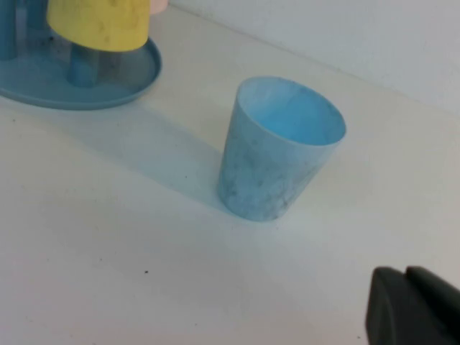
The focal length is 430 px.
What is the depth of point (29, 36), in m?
0.409
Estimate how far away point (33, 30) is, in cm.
41.4
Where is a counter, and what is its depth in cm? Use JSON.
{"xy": [108, 237], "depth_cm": 28.2}
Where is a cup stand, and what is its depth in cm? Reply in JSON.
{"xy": [79, 86], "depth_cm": 38.3}
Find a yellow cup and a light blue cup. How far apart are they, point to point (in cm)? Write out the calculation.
Yellow cup: pixel (100, 26), depth ≈ 31.4 cm
Light blue cup: pixel (277, 147), depth ≈ 27.5 cm
Offset across the image ≈ 15.2 cm
Depth offset = 31.4 - 27.5 = 3.9 cm
Straight-line distance = √(offset across the image² + depth offset²) = √(15.2² + 3.9²) = 15.7 cm
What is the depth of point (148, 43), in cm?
46.4
